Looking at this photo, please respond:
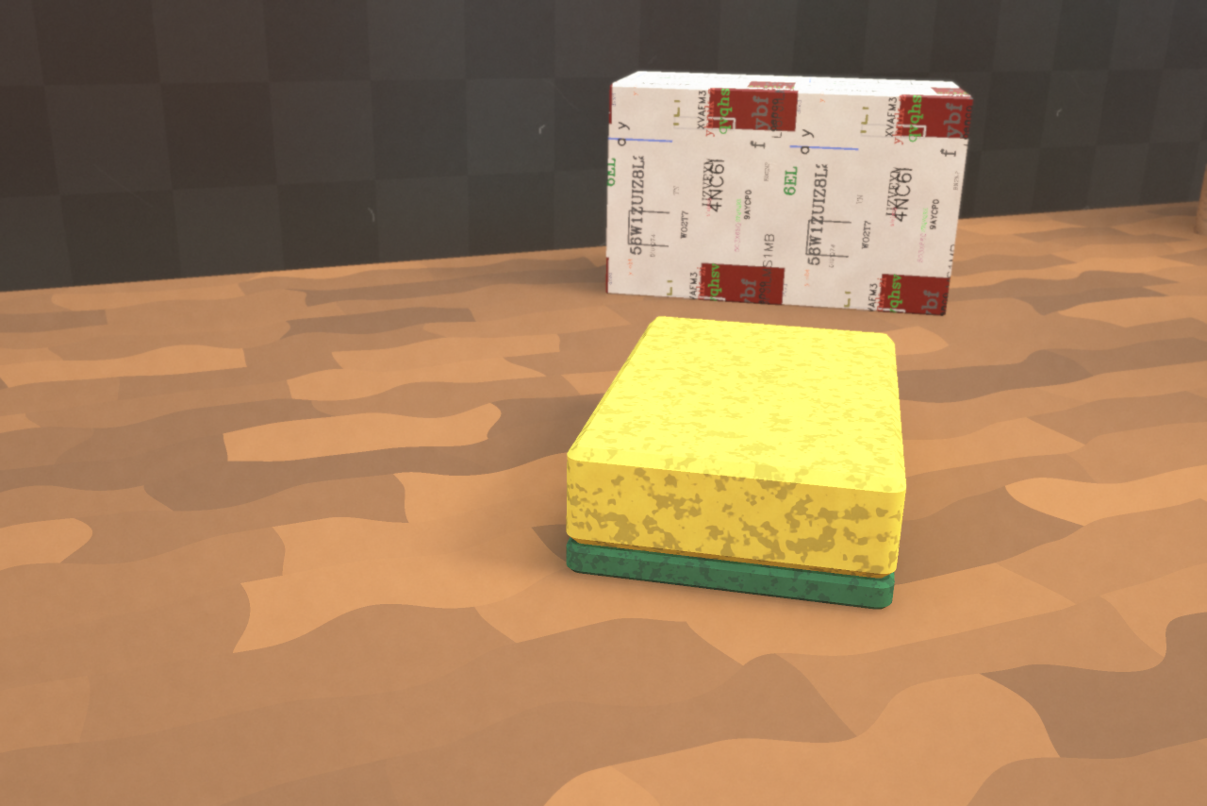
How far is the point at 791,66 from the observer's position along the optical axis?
63.6 centimetres

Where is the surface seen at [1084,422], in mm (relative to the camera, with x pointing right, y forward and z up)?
(130, 308, -5)

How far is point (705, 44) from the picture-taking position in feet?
2.003

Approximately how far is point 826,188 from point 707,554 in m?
0.215

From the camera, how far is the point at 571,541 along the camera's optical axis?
223 millimetres

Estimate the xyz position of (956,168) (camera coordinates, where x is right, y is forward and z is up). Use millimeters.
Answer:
(119, 386, 79)

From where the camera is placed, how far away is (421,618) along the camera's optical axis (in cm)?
20.7

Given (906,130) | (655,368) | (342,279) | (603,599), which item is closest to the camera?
(603,599)

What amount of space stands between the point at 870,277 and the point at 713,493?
8.47 inches

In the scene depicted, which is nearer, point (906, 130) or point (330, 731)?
point (330, 731)

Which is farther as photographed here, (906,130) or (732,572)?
(906,130)

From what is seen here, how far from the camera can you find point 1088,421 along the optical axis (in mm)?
308

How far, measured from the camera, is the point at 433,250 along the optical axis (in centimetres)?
58.7

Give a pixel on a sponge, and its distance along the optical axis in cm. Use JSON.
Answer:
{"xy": [745, 464], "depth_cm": 21.0}

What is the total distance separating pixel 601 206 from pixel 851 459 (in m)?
0.423

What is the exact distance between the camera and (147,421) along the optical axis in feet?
0.968

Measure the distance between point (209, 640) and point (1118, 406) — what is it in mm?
248

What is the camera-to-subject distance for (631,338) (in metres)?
0.372
